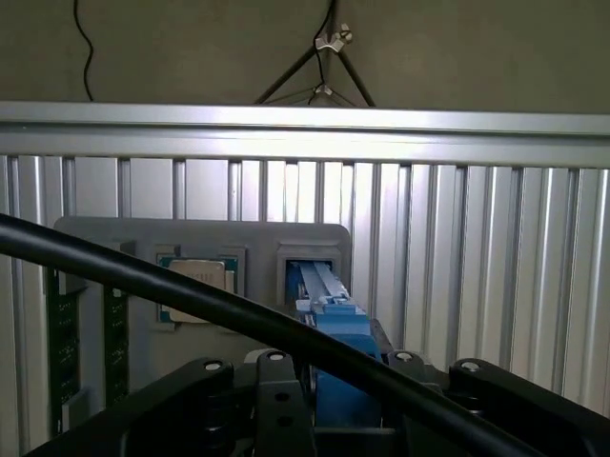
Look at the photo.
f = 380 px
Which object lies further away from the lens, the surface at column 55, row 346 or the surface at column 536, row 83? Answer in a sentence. Checking the surface at column 55, row 346 against the surface at column 536, row 83, the farther from the camera turns out to be the surface at column 536, row 83.
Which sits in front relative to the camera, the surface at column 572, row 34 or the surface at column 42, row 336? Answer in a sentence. In the comparison between the surface at column 572, row 34 and the surface at column 42, row 336, the closer to the camera is the surface at column 42, row 336.
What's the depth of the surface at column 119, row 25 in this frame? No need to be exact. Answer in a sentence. From the lens, the surface at column 119, row 25 is about 108 centimeters away.
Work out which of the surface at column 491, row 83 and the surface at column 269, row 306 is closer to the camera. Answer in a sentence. Comparing how far the surface at column 491, row 83 and the surface at column 269, row 306 are from the camera, the nearer is the surface at column 269, row 306.
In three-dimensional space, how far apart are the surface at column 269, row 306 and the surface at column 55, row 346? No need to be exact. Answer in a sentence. The estimated distance from the surface at column 55, row 346 to the surface at column 269, row 306 is 14 centimeters.
